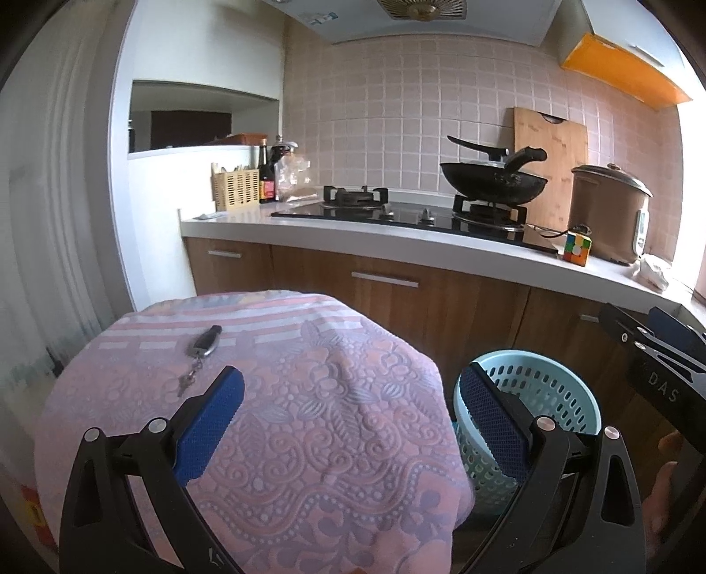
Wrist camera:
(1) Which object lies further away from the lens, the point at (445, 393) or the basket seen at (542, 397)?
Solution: the point at (445, 393)
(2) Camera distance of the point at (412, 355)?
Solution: about 0.375 meters
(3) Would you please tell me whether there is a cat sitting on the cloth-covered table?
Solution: No, there is no cat on the table.
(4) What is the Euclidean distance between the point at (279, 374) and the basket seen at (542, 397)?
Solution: about 0.485 meters
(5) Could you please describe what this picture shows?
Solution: It shows a kitchen seen from behind an open black gripper with blue pads, with a table under a pink patterned cloth in front and a counter with a stove, a black pan and a wooden board behind.
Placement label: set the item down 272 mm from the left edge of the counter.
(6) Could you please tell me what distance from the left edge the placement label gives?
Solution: The label gives 272 mm.
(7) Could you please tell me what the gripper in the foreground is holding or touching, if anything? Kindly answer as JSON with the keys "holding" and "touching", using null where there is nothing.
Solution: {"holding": null, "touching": null}
